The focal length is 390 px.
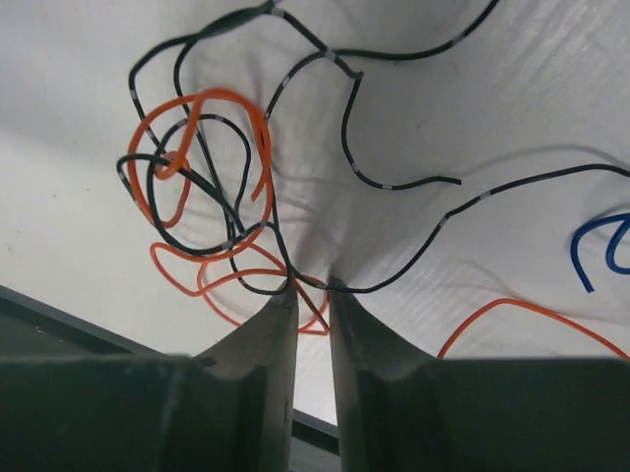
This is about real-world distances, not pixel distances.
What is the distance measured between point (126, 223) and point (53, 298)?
0.105 meters

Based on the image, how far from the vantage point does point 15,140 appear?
0.474 feet

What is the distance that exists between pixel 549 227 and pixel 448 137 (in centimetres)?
4.2

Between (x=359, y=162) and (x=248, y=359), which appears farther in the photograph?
(x=359, y=162)

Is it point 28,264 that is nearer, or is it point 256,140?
point 256,140

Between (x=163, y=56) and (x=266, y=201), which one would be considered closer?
(x=163, y=56)

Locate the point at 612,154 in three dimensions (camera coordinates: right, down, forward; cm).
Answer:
(7.4, -2.2, 9.5)

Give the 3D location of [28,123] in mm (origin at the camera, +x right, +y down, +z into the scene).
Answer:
(-104, -42, 137)

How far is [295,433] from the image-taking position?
26.4 cm

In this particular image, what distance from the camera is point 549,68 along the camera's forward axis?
0.086 metres

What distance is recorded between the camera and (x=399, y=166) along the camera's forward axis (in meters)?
0.112

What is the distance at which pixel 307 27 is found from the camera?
94 mm

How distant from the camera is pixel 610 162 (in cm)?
9.6

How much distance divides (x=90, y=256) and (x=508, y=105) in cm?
18.4

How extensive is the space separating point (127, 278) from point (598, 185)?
0.192 metres

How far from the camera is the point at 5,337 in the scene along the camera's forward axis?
0.886ft

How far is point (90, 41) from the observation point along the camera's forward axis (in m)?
0.110
